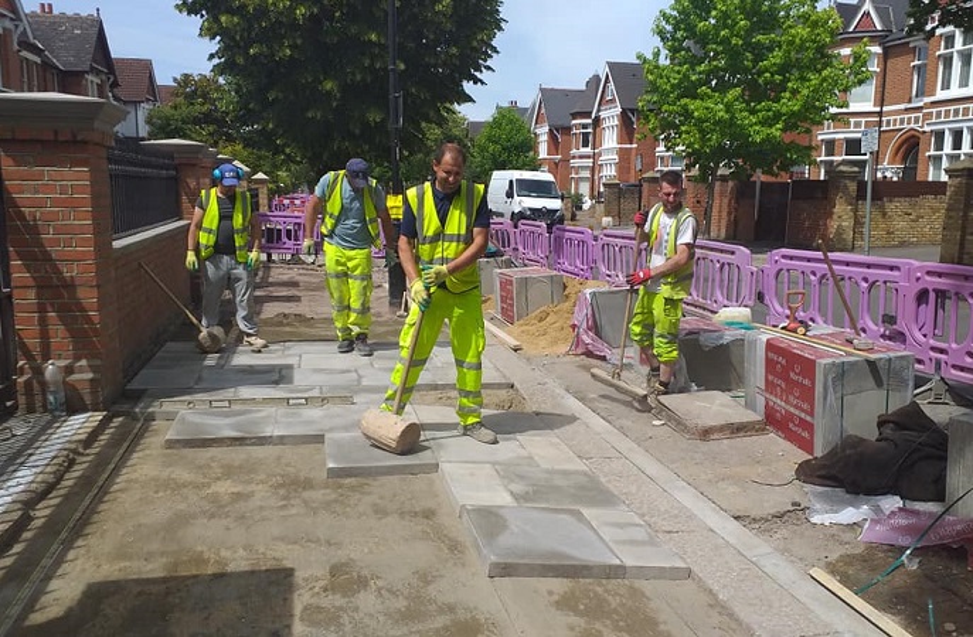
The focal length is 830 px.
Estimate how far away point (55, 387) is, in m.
5.492
